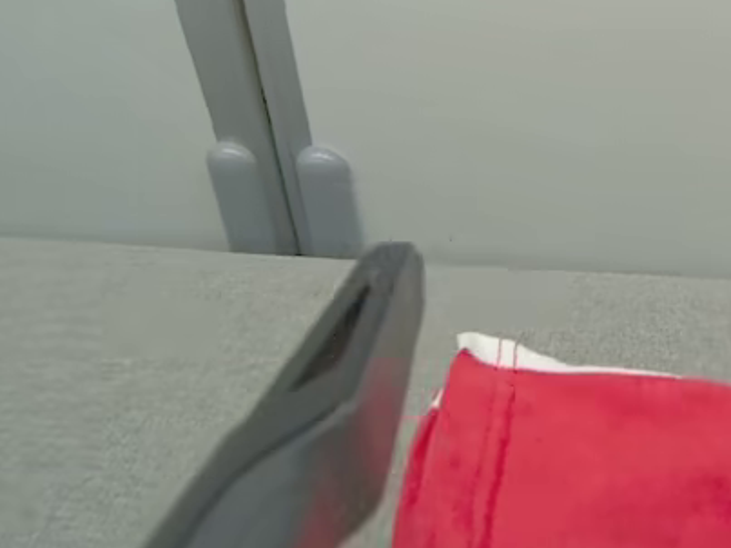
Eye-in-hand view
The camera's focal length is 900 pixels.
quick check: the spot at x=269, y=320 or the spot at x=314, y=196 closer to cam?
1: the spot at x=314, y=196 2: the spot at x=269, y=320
2
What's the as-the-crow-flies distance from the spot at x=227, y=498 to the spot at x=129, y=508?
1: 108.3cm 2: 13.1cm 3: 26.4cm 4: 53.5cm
3
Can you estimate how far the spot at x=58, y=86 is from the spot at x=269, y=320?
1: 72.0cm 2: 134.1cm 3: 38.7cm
3
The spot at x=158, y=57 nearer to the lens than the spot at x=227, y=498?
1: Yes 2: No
2
